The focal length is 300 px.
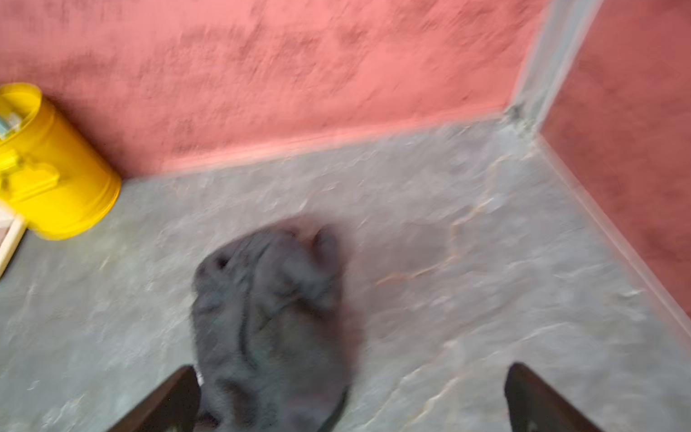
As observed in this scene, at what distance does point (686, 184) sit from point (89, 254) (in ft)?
1.887

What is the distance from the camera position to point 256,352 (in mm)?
234

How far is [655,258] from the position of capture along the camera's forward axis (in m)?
0.280

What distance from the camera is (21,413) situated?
0.253m

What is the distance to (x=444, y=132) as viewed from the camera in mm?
408

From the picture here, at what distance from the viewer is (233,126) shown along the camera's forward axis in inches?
15.14

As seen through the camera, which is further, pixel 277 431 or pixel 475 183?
pixel 475 183

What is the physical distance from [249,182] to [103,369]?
0.714 feet

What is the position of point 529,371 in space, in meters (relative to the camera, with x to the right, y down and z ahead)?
(0.052, 0.041, 0.085)

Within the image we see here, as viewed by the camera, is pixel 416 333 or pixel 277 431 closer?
pixel 277 431

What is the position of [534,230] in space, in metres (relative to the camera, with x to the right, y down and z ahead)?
(0.194, 0.014, 0.309)

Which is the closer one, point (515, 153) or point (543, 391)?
point (543, 391)

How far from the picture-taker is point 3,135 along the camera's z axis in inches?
11.89

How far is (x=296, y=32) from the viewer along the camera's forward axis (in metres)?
0.320

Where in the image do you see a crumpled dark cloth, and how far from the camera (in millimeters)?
(269, 320), 242 millimeters

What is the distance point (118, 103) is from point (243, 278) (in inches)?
9.41

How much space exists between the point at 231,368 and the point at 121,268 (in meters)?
0.184

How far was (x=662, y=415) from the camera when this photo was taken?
0.698 feet
